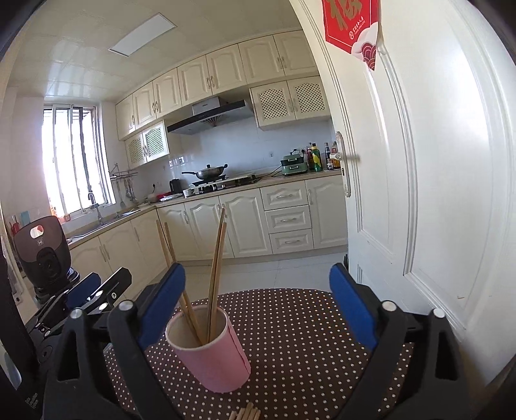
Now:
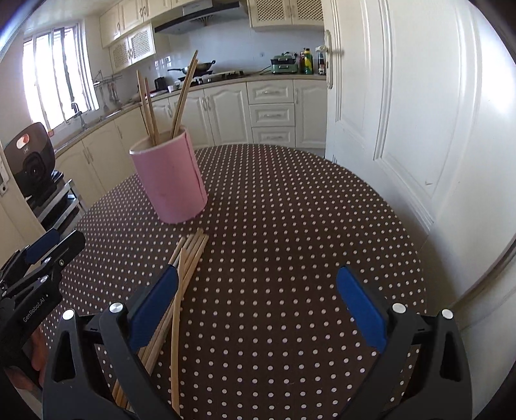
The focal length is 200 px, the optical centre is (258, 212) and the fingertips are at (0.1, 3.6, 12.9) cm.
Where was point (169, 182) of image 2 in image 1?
[214, 370]
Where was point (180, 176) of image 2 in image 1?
[226, 366]
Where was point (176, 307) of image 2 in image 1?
out of view
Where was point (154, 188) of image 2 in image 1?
[201, 373]
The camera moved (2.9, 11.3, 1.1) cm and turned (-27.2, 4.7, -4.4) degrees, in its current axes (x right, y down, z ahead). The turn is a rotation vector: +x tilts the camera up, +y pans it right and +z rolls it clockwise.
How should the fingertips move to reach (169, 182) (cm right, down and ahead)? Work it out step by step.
Match in image 1: (214, 370)
Lens distortion: too large to triangulate
Depth by eye ≈ 21.7 cm
Right of the camera ≈ -10.4 cm
Down from the camera ≈ -3.5 cm
Offset = (right, down, depth) - fingertips = (-10.4, -3.5, 21.7) - (0.1, 3.6, 12.9) = (-10.5, -7.1, 8.8) cm
Between the fingers? no
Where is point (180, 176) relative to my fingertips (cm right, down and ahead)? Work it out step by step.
Match in image 1: (226, 366)
Lens distortion: too large to triangulate
Depth by eye ≈ 22.3 cm
Right of the camera ≈ -9.2 cm
Down from the camera ≈ -4.2 cm
Offset = (right, down, depth) - fingertips = (-9.2, -4.2, 22.3) - (0.1, 3.6, 12.9) = (-9.3, -7.8, 9.4) cm
Between the fingers? no
